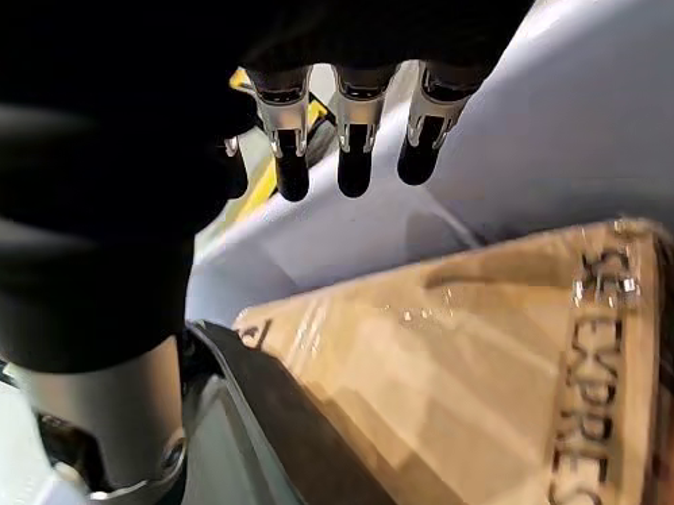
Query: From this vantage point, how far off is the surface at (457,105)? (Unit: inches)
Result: Depth: 4.7 in.
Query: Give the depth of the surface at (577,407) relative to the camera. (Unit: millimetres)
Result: The camera is 106 mm from the surface at (577,407).
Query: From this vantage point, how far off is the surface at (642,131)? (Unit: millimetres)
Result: Somewhere near 151 mm.
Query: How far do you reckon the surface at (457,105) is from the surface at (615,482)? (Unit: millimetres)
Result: Somewhere around 98 mm.
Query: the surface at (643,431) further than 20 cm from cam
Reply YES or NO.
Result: NO
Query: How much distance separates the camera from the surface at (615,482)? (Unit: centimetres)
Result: Depth: 9.2 cm.
